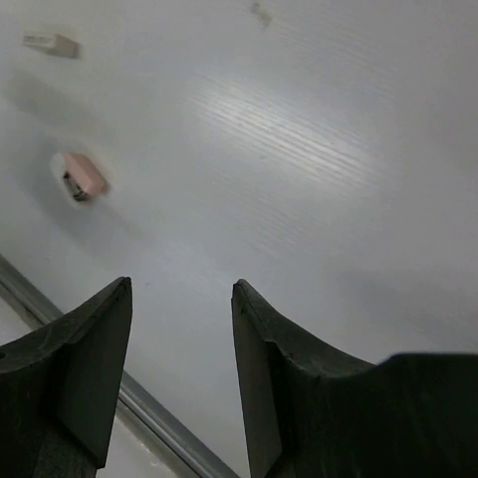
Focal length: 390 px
**Question:** Compute the distance along the gripper's forward axis from the finger tips to the metal rail. (Unit: cm) A rough figure will do.
**Answer:** Something like 3cm.

**Question:** How far must the arm move sideways so the gripper is aligned with the metal rail? (Unit: cm) A rough figure will do.
**Answer:** 4cm to the left.

